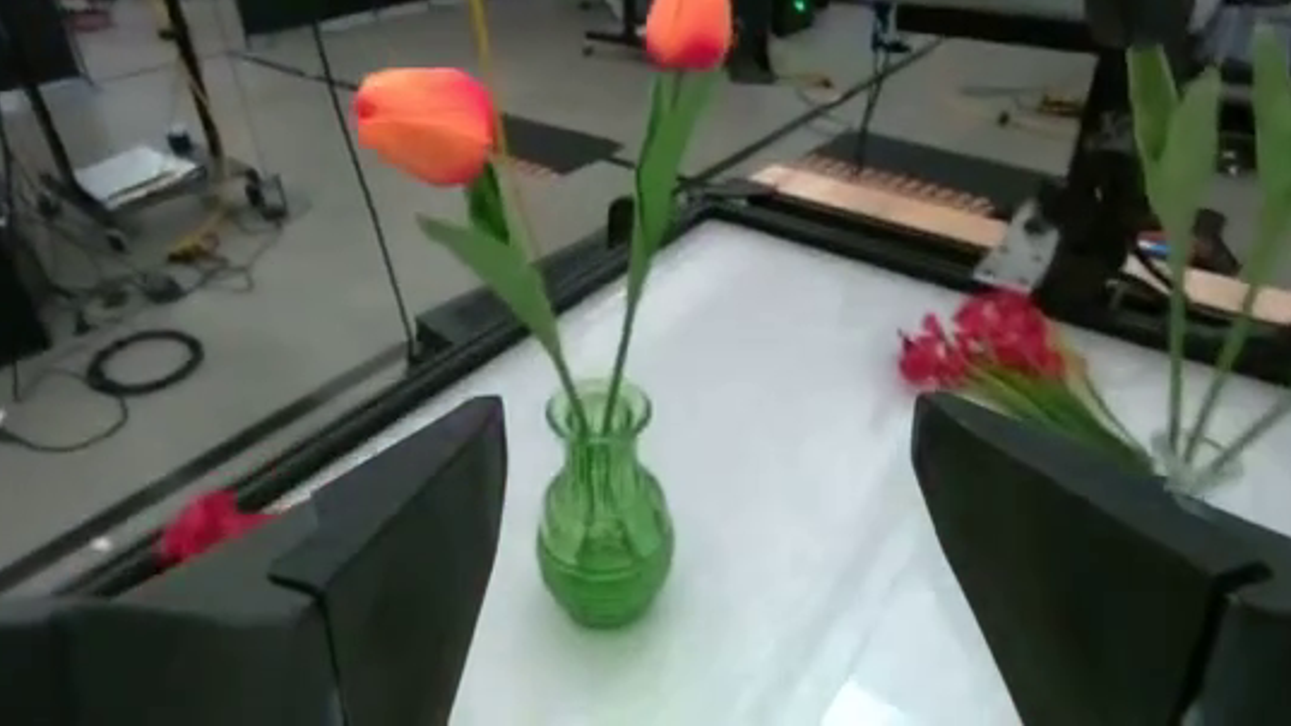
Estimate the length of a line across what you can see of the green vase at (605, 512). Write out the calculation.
Actual size: about 13.0 cm
Edges: (605, 383), (605, 626)
Size in pixels = 626 - 383 = 243 px
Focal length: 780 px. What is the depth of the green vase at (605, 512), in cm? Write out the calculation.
Depth = focal length * actual size / size in pixels = 780 * 13.0 / 243 = 41.7 cm
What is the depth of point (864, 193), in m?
0.89
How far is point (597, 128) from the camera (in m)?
3.57
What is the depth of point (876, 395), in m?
0.59
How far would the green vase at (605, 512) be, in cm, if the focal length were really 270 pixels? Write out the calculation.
Depth = focal length * actual size / size in pixels = 270 * 13.0 / 243 = 14.4 cm
